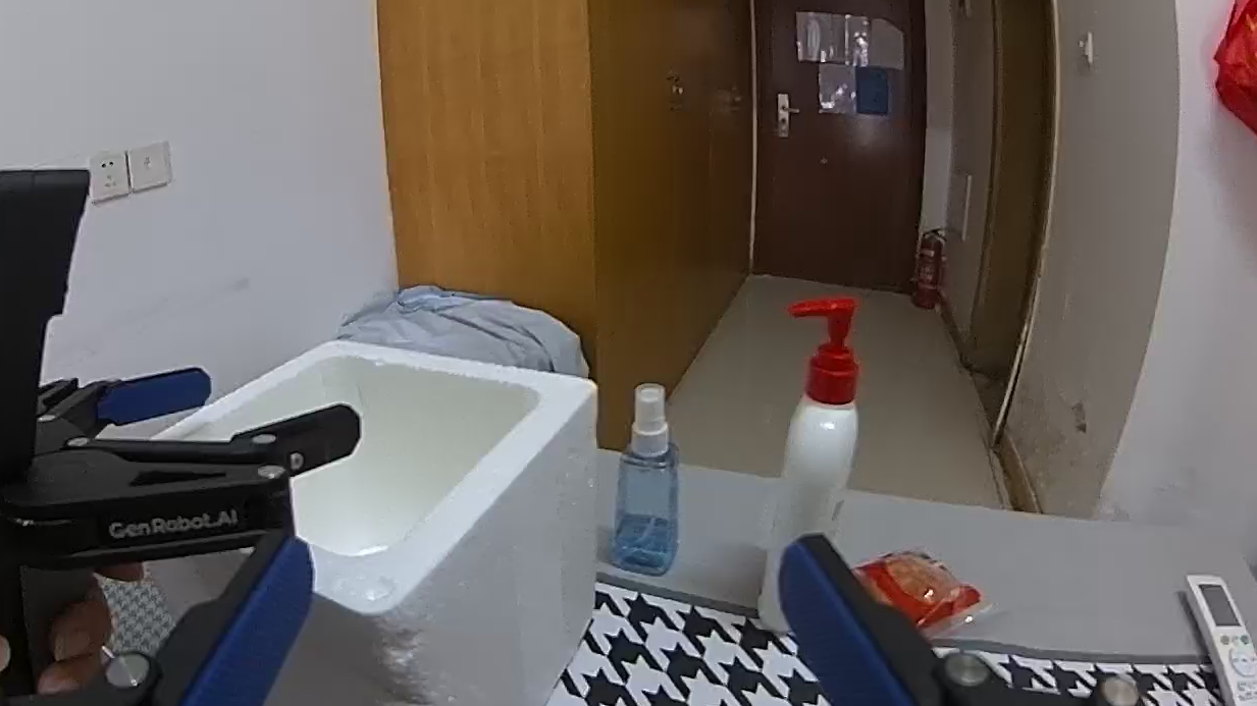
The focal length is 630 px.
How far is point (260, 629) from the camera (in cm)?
8.6
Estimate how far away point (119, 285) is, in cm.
95.5
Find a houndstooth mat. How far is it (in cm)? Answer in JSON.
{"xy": [705, 667], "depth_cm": 32.0}
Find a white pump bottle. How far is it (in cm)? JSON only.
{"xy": [816, 456], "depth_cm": 29.5}
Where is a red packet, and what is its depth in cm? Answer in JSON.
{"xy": [915, 584], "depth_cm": 32.6}
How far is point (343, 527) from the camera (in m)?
0.38
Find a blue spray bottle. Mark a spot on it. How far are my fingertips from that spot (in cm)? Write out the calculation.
Where the fingertips would meet: at (549, 536), depth ~ 12.9 cm
Blue spray bottle: at (645, 503), depth ~ 38.7 cm
Forward = object depth - fingertip depth = 38.7 - 12.9 = 25.8 cm
Right of the fingertips ~ 6.3 cm
Down from the fingertips ~ 5.2 cm
Distance = sqrt(forward**2 + right**2 + down**2) = sqrt(25.8**2 + 6.3**2 + 5.2**2) = 27.1 cm
